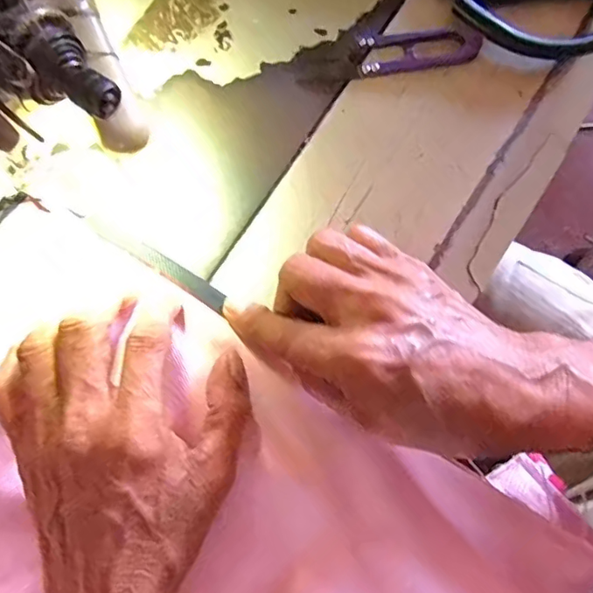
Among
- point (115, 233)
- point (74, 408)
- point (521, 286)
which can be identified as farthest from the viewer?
point (521, 286)

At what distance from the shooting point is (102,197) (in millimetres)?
286

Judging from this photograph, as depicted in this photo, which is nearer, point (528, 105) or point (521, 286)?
point (528, 105)

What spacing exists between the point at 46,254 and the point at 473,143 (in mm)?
236

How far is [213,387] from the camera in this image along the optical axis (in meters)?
0.252

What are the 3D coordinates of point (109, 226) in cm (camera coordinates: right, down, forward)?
(-9.8, -3.7, 28.4)

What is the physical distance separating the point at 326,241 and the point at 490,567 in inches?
7.15

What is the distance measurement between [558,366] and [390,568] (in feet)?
0.407

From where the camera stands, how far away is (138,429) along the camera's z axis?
8.34 inches

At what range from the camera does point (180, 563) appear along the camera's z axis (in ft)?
0.743

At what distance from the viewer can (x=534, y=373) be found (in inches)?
8.53

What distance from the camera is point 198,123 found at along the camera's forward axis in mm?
295

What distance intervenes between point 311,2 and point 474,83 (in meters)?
0.105

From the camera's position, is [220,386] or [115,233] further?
[115,233]

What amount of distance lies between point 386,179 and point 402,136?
27mm

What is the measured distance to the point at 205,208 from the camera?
0.940 ft

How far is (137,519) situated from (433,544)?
14.2 centimetres

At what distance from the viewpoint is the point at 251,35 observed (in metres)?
0.301

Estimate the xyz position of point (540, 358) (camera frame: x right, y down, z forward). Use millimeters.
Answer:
(104, 26, 222)

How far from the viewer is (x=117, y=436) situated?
0.213 metres

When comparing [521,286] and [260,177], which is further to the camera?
[521,286]

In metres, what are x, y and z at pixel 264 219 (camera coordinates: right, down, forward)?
(-0.017, -0.042, 0.287)

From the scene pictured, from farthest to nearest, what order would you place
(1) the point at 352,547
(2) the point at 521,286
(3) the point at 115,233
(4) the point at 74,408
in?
(2) the point at 521,286
(3) the point at 115,233
(1) the point at 352,547
(4) the point at 74,408
